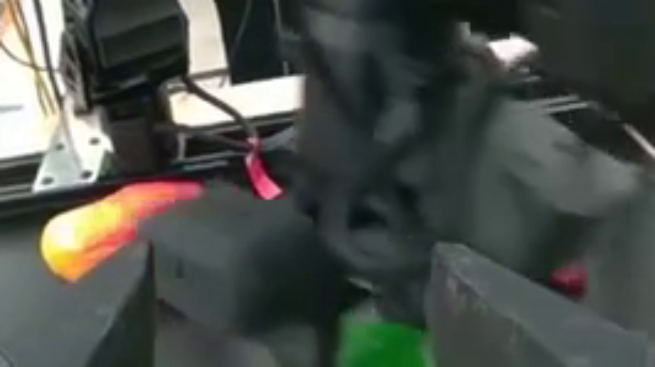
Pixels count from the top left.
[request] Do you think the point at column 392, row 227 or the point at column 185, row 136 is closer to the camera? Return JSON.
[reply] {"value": "point at column 392, row 227"}
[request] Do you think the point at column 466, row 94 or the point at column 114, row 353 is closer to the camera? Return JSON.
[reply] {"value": "point at column 114, row 353"}
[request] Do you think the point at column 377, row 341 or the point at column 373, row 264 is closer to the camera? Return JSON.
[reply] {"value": "point at column 373, row 264"}
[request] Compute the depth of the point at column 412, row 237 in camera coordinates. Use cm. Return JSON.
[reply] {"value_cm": 26}
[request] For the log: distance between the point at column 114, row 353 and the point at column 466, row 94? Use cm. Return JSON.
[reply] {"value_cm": 19}
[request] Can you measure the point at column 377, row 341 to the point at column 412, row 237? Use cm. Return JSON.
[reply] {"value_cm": 7}
